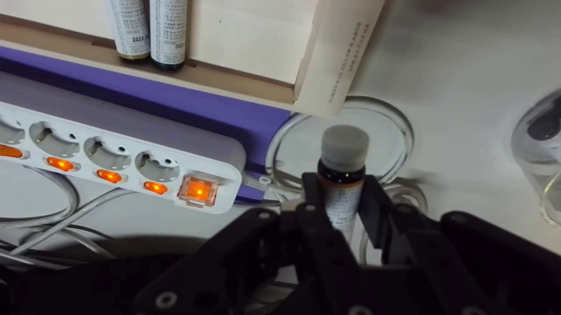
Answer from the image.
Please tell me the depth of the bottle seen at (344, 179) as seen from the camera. approx. 15.3 centimetres
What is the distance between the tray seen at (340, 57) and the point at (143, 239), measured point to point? approx. 35.3 centimetres
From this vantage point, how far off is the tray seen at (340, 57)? approx. 22.6 centimetres
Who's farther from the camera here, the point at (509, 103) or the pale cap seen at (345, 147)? the point at (509, 103)
